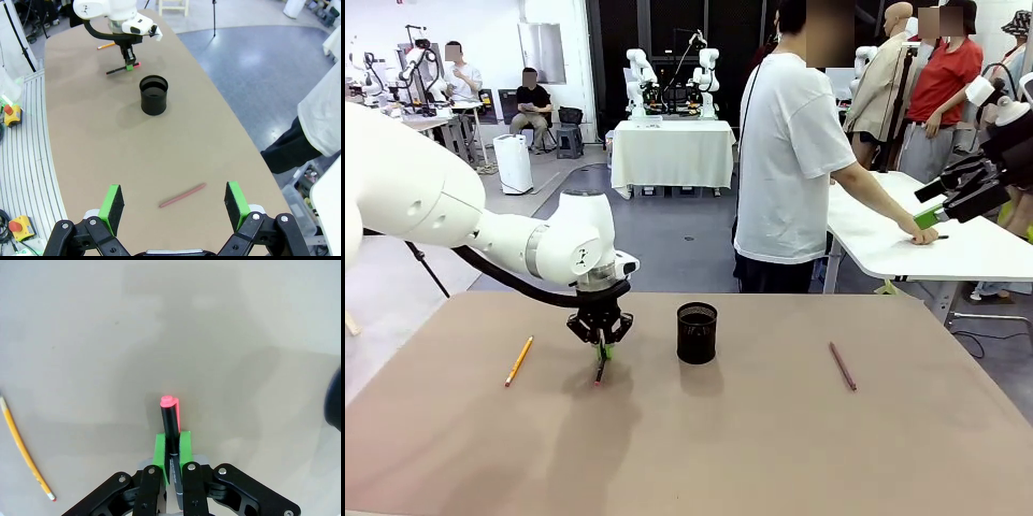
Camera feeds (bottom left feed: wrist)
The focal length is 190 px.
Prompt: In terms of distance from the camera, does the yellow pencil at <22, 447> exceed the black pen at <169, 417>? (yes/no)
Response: Yes

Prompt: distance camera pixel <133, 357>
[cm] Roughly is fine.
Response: Roughly 14 cm

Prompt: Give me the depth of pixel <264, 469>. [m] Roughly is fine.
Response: Roughly 0.18 m

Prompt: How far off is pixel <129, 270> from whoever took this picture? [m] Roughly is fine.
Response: Roughly 0.11 m

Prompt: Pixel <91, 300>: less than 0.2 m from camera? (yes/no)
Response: Yes

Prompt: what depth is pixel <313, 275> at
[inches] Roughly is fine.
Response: Roughly 4 in

